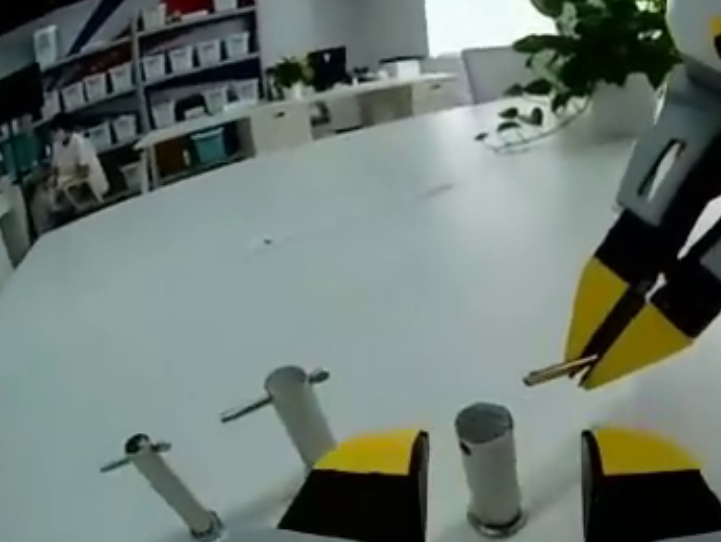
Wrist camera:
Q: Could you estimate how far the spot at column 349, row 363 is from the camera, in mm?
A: 286 millimetres
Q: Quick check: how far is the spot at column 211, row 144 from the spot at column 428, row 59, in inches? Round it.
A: 93 inches
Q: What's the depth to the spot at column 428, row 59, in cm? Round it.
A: 388 centimetres
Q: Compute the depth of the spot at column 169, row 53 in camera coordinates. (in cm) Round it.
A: 409 centimetres
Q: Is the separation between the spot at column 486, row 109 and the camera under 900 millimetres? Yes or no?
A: no
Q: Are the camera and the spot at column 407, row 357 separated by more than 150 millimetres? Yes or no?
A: yes
